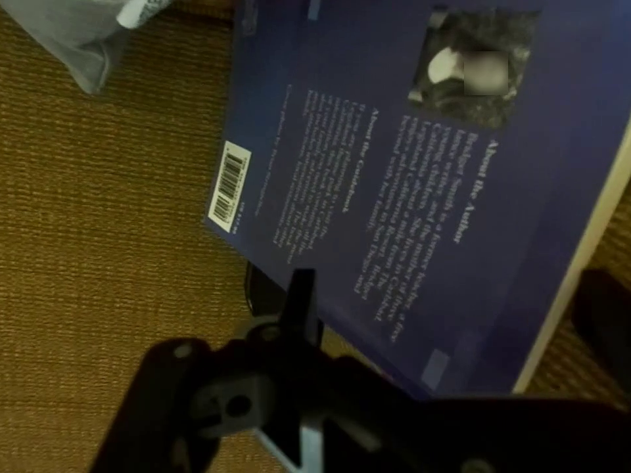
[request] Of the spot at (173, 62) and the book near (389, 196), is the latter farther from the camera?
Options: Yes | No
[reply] No
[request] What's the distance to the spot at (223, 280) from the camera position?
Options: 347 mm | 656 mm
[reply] 347 mm
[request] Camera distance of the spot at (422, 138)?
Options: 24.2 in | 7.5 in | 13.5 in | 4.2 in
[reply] 7.5 in
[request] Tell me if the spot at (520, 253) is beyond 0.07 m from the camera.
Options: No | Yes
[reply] Yes
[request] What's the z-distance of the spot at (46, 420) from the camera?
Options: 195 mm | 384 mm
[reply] 384 mm
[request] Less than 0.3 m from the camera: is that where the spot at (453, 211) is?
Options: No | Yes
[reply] Yes
